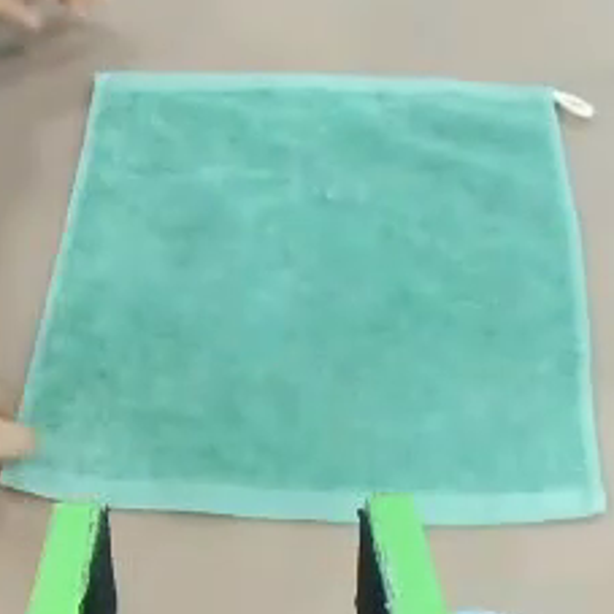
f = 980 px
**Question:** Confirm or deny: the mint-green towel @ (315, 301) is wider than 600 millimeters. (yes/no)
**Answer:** no

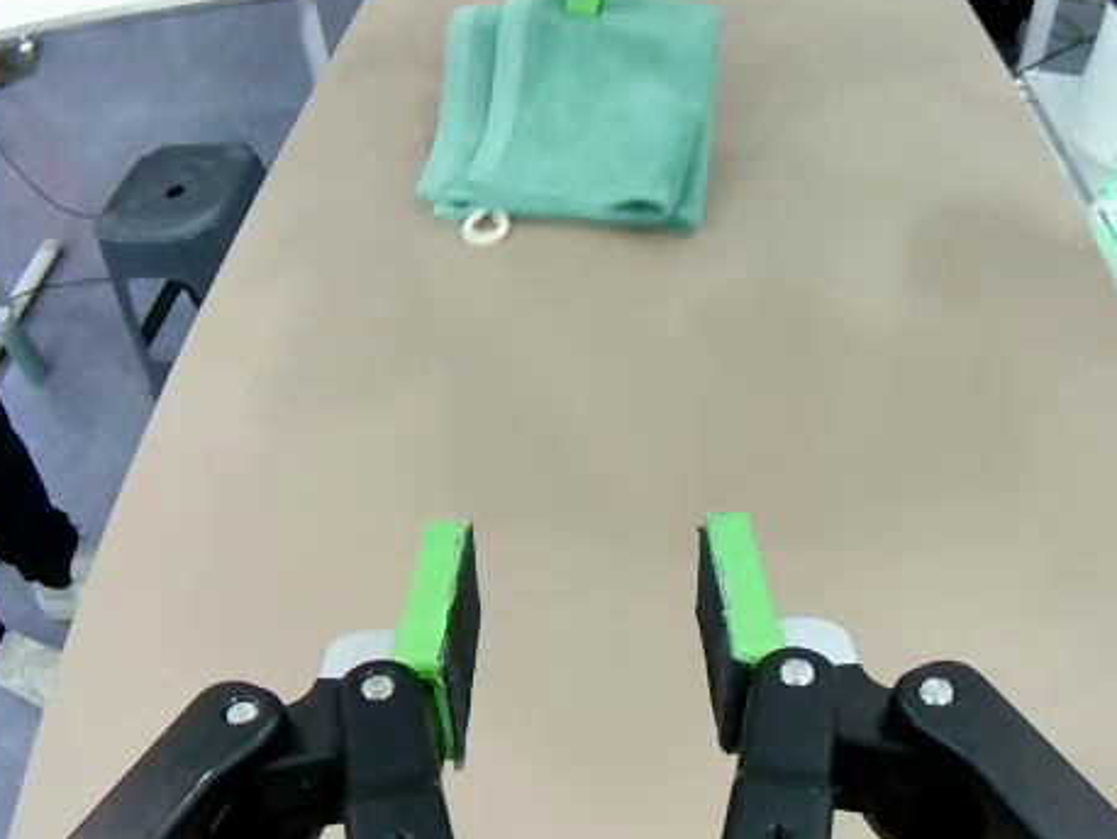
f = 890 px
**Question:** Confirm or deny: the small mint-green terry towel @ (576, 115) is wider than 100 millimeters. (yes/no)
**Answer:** yes

